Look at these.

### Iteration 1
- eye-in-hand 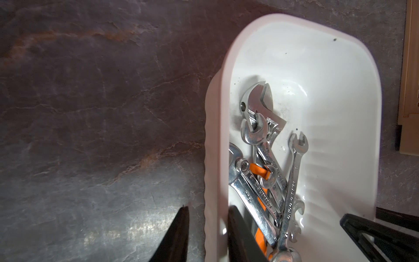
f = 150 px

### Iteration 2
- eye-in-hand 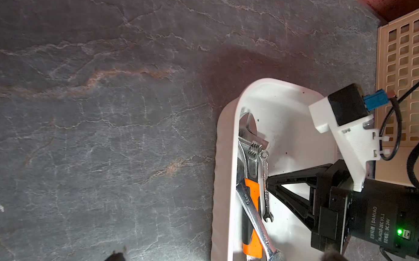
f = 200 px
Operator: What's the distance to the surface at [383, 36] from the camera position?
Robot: 42.9 centimeters.
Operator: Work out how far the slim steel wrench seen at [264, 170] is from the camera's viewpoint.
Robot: 27.9 centimeters.
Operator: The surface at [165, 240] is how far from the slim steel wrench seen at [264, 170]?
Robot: 15.2 centimeters.
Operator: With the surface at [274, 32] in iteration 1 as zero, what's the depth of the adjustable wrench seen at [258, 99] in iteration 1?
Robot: 5.2 centimeters.
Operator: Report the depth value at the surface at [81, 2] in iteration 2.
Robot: 21.3 centimeters.
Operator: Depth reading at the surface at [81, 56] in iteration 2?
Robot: 20.9 centimeters.
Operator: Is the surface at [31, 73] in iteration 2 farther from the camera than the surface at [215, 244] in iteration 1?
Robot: Yes.
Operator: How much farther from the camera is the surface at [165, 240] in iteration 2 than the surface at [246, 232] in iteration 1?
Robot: 15.5 centimeters.
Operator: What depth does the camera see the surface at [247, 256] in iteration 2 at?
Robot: 25.4 centimeters.
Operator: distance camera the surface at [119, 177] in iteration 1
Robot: 12.5 centimeters.
